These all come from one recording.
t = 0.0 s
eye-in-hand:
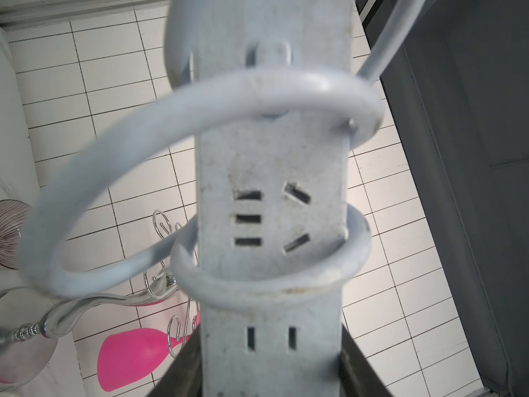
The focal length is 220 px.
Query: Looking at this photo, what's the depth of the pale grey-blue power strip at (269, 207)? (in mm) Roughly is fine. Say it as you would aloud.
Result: Seventy-one millimetres
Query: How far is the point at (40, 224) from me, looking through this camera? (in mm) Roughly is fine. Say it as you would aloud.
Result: Forty-six millimetres
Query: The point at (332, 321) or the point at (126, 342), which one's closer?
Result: The point at (332, 321)
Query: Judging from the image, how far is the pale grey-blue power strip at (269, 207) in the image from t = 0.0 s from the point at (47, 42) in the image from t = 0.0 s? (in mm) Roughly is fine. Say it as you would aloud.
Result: Eight hundred fourteen millimetres
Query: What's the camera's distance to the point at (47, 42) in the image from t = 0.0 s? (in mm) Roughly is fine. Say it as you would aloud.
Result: Five hundred sixty-one millimetres
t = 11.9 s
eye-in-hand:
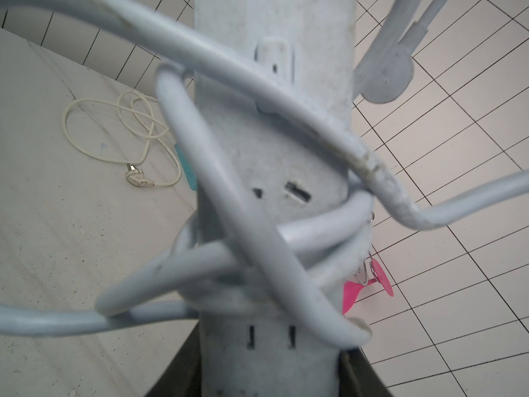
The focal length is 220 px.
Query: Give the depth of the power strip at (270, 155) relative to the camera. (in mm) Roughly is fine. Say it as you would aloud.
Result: Sixty-five millimetres
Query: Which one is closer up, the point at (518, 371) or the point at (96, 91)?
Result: The point at (518, 371)
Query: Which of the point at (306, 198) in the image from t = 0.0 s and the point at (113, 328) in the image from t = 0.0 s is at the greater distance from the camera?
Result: The point at (113, 328) in the image from t = 0.0 s
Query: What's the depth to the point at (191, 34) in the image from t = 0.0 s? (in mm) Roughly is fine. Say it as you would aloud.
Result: Fifty-six millimetres
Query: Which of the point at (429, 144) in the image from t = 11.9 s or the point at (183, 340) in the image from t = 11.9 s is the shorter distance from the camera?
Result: The point at (183, 340) in the image from t = 11.9 s
